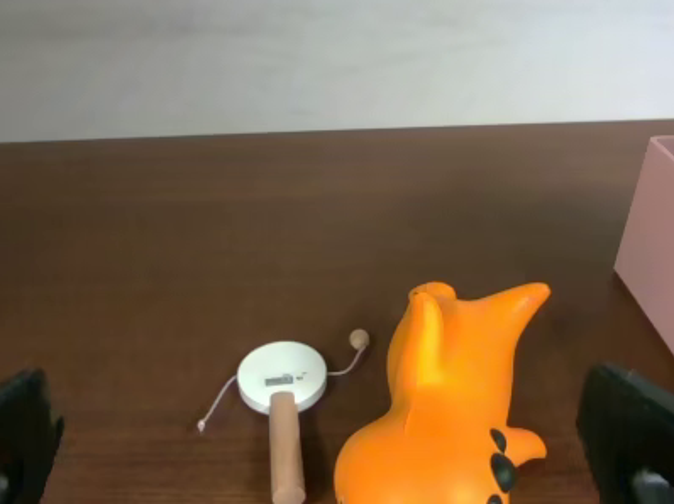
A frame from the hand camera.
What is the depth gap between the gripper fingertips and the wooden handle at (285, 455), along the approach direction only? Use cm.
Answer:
Around 10.7 cm to go.
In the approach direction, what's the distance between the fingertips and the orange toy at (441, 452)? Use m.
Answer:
0.073 m forward.
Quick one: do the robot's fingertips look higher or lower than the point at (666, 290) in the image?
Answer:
The robot's fingertips are lower in the image.
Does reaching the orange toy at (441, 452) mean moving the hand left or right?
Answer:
Should be right.
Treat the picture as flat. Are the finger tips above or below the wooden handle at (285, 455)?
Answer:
In the picture, the finger tips are above the wooden handle at (285, 455).
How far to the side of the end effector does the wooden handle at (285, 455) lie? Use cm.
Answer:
Something like 1.7 cm left.
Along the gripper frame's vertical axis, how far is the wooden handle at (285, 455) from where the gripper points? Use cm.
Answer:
You'd move 14.8 cm down.
